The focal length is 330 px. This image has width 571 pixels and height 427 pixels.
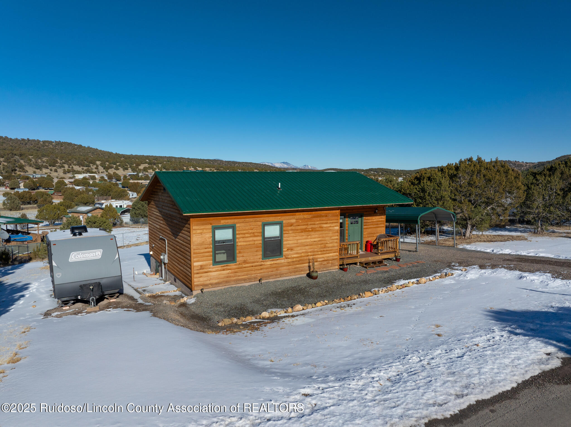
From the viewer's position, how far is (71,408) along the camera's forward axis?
165 inches

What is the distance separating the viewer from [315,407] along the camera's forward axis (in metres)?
4.49

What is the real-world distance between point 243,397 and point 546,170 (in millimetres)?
34766

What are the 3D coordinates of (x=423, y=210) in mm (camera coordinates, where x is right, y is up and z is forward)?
(7648, 193, 18141)

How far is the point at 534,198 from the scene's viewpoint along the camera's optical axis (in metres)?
25.8

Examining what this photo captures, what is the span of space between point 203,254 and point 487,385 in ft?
28.3

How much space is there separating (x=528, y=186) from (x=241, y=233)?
2834 centimetres

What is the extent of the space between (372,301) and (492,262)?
821cm

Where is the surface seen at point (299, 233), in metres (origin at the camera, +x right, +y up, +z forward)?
(0.56, -0.79, 13.07)

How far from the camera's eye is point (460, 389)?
4992 millimetres

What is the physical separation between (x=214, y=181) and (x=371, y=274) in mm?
7653

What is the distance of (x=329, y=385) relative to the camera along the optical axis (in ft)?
16.8

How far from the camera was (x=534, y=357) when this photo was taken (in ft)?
19.4

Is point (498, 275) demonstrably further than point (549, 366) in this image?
Yes

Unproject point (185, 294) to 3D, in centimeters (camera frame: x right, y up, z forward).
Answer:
(-355, -287, 1168)

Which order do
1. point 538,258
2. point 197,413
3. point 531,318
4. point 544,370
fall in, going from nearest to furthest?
point 197,413 < point 544,370 < point 531,318 < point 538,258

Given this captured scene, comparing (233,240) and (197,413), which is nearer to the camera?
(197,413)

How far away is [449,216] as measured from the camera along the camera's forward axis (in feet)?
61.5

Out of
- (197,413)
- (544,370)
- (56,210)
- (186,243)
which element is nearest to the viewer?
(197,413)

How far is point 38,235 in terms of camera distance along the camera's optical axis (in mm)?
26109

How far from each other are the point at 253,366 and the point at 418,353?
314 centimetres

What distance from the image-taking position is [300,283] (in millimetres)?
12406

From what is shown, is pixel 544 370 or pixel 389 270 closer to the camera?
pixel 544 370
